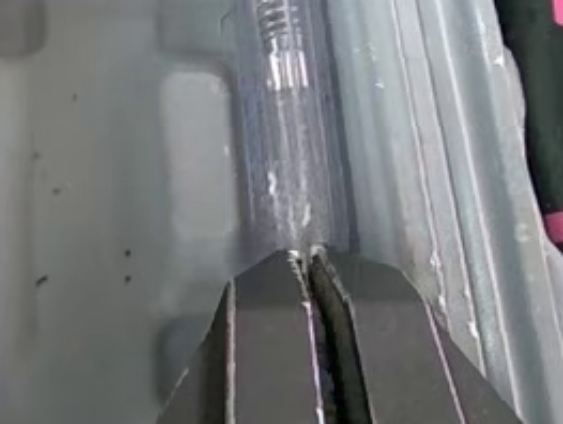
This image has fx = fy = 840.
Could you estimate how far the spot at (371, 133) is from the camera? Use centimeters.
11.1 cm, roughly.
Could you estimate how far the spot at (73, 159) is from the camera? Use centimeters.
11.2 cm, roughly.
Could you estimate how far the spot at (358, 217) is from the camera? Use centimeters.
10.9 cm, roughly.
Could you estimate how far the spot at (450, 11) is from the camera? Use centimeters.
11.8 cm, roughly.
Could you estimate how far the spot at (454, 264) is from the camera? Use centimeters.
10.4 cm, roughly.
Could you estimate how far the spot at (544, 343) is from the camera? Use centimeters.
10.2 cm, roughly.
